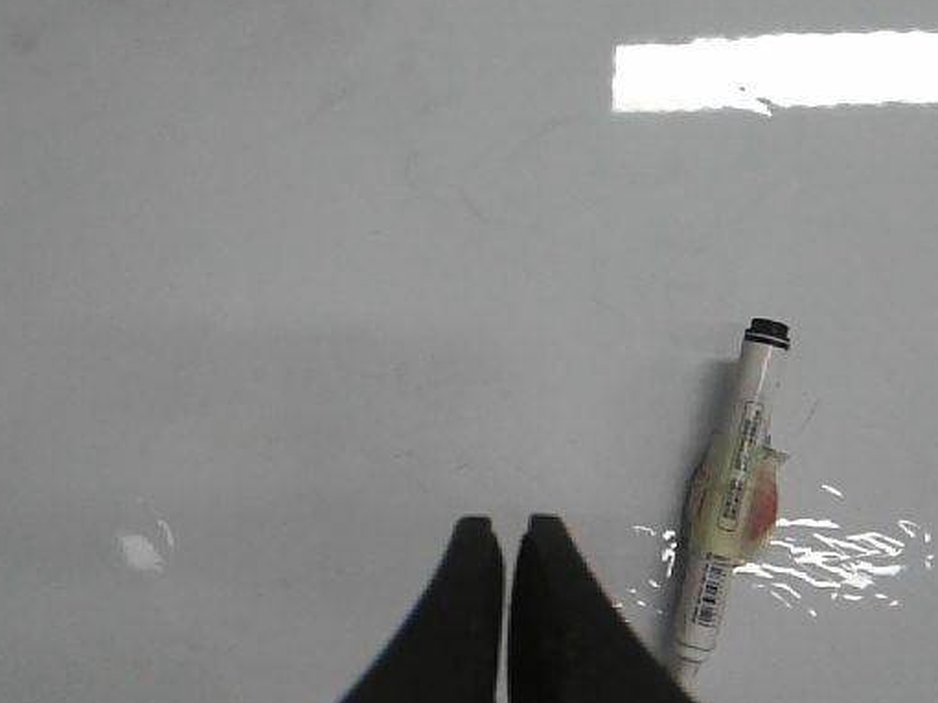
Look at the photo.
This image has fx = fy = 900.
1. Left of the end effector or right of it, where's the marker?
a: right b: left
a: right
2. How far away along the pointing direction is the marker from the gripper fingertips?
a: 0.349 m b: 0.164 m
b: 0.164 m
